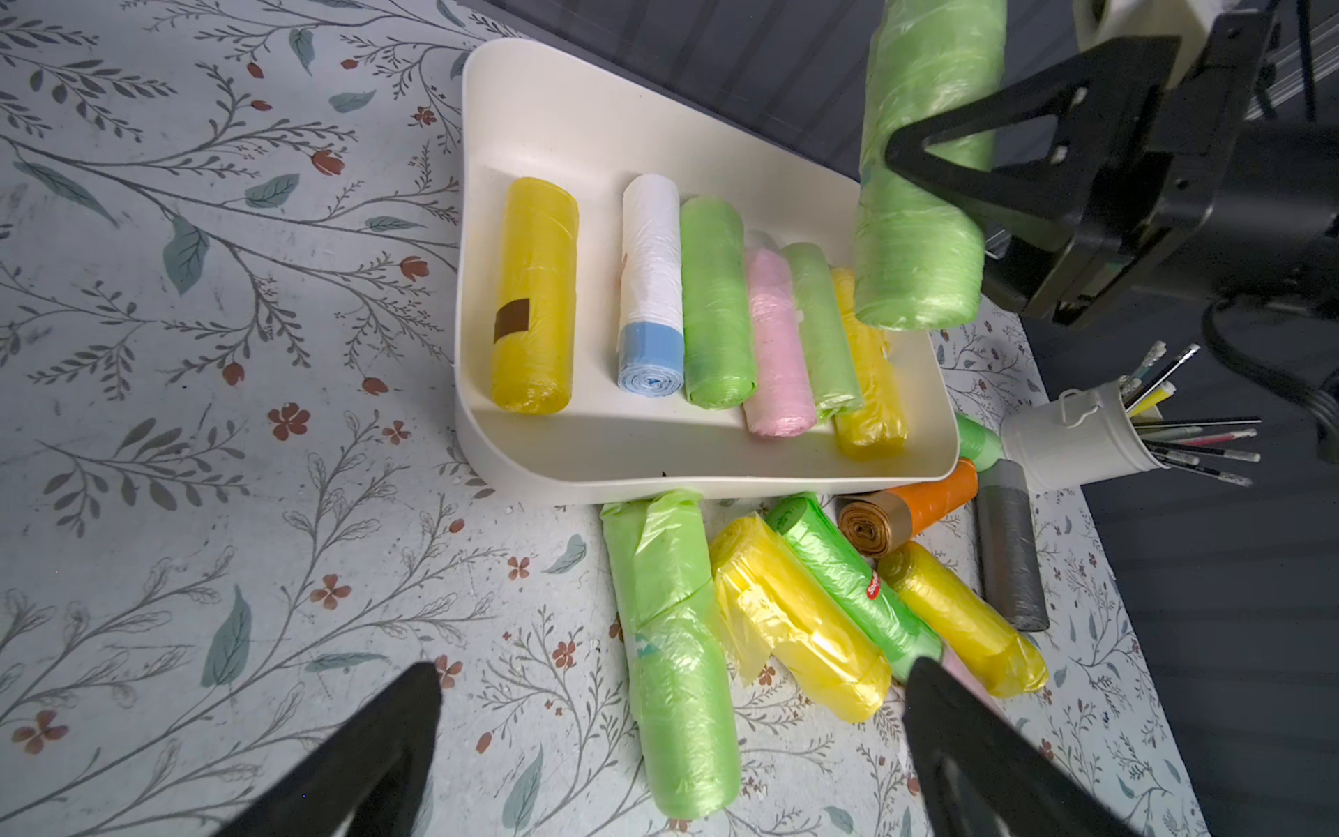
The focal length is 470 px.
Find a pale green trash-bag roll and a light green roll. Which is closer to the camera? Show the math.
Pale green trash-bag roll: pixel (653, 530), depth ≈ 25.7 cm
Light green roll: pixel (718, 323), depth ≈ 31.3 cm
Compare the depths: 25.7 < 31.3
Answer: pale green trash-bag roll
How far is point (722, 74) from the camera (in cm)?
48.0
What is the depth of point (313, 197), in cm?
26.4
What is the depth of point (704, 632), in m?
0.246
